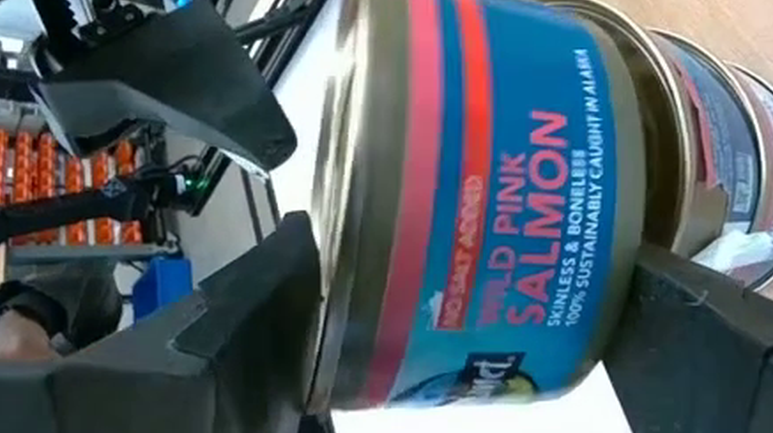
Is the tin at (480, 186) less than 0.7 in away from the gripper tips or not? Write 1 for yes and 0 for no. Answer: 0
